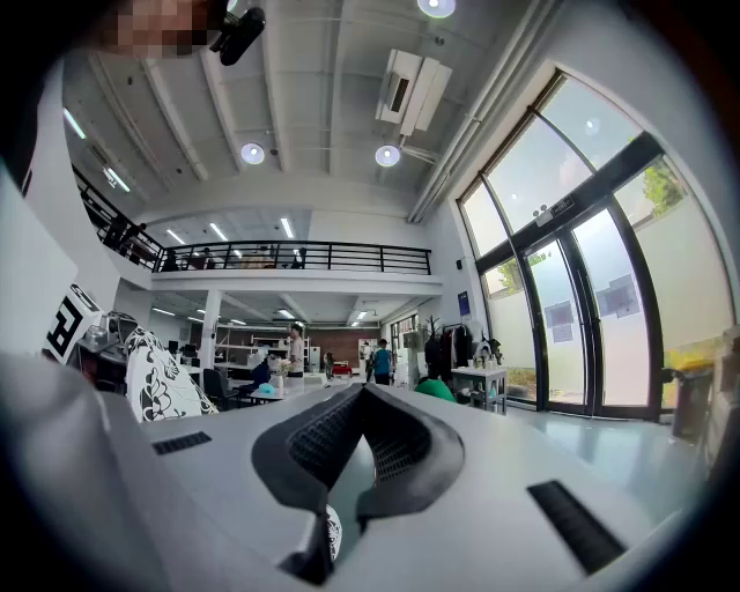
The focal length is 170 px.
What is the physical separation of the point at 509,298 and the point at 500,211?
159.6 centimetres

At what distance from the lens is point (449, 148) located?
8.639ft

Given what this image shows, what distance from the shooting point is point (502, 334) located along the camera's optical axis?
102.62 inches

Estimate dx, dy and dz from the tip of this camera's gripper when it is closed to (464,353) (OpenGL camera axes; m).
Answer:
(1.757, -0.903, -2.705)

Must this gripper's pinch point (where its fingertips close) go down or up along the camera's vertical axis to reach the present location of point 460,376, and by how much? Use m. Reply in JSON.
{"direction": "down", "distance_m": 1.023}

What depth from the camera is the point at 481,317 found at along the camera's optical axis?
9.514 ft

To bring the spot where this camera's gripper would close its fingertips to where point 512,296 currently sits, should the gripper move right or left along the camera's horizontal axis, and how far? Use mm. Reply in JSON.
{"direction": "right", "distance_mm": 2478}

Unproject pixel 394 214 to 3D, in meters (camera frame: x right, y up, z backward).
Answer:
(0.826, 2.476, -4.722)

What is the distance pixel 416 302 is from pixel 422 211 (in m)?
2.639

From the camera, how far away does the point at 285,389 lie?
168.0 centimetres

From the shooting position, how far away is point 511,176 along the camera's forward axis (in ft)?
7.061

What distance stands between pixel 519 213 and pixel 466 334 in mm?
2293

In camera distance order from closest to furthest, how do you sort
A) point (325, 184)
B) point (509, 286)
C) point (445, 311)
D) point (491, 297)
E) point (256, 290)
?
point (509, 286)
point (491, 297)
point (256, 290)
point (445, 311)
point (325, 184)

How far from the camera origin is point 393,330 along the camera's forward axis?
650.6 centimetres

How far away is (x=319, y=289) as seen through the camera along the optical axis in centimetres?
355.3

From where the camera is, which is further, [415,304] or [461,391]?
[415,304]

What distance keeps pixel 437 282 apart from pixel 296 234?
5.067 m

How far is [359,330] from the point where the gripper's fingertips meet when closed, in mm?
6771

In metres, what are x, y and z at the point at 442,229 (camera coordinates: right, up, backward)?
(1.897, 1.759, -3.985)

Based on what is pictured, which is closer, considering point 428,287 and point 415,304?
point 428,287

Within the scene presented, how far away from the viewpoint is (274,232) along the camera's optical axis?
19.752 ft

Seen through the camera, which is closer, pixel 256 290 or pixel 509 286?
pixel 509 286

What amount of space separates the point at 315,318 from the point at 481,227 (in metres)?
6.007

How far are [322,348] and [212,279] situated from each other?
433.7 centimetres

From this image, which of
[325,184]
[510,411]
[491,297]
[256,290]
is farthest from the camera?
[325,184]

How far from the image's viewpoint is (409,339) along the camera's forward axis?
174.87 inches

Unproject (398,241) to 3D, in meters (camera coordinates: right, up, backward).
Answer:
(0.870, 1.601, -4.566)
